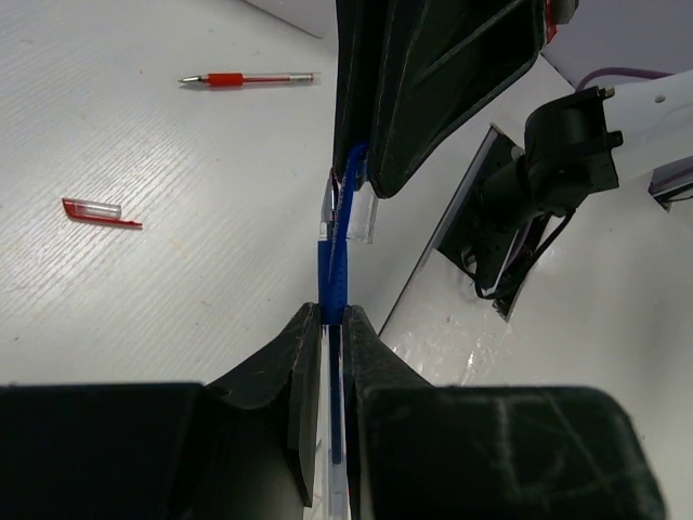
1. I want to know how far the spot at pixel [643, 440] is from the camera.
approximately 483 mm
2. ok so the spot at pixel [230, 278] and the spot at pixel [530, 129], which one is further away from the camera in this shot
the spot at pixel [530, 129]
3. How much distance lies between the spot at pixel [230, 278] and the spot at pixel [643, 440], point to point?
approximately 497 mm
